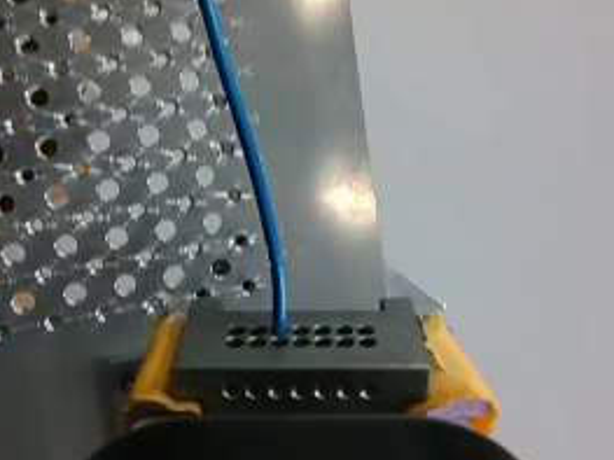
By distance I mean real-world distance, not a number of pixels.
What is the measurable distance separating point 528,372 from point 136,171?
222 mm

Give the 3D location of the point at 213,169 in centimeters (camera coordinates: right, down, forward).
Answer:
(-3.9, -2.5, 29.3)

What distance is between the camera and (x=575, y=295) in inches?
14.42

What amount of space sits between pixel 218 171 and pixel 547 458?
23.5 cm

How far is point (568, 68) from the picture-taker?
352 millimetres

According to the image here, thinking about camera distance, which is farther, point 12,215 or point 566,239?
point 566,239

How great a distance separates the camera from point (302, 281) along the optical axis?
1.001 ft

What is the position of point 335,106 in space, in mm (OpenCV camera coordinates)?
(12, -53, 303)

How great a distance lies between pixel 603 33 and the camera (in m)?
0.356

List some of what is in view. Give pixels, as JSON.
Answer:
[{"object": "black connector", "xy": [302, 367]}, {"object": "blue cable", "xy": [257, 164]}]

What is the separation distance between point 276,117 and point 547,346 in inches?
7.34

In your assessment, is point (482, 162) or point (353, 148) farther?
point (482, 162)

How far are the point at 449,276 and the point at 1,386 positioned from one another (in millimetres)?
206

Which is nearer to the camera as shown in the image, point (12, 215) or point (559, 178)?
point (12, 215)

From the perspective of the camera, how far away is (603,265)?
0.369 meters

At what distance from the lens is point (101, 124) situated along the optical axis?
0.281 meters

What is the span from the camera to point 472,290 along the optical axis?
34.8cm

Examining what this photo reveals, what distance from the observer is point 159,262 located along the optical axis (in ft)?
0.951
